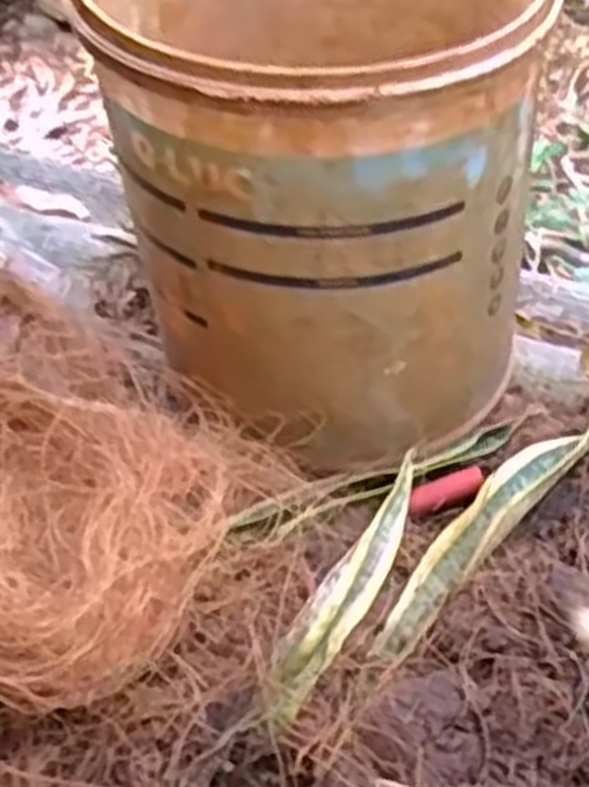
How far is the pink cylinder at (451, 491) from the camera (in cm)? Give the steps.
Edge pixels: (409, 504), (484, 479)
True span ≈ 3.6 cm
Span in pixels = √((484 − 409)² + (504 − 479)²) = 79 px
Focal length ≈ 1040 px
Distance = focal length × true span / span in pixels = 1040 × 3.6 / 79 = 47.4 cm
